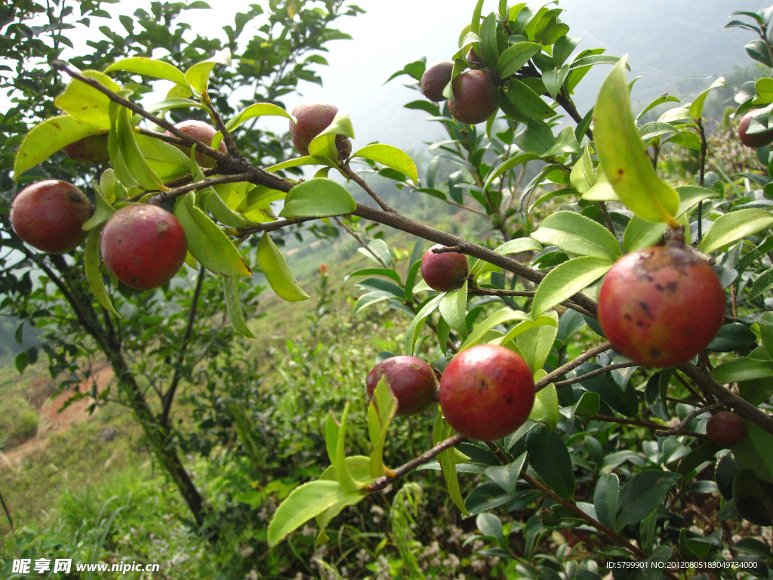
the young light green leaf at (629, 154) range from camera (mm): 147
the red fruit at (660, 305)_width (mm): 36
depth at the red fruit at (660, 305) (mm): 142
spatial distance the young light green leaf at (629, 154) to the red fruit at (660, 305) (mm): 44
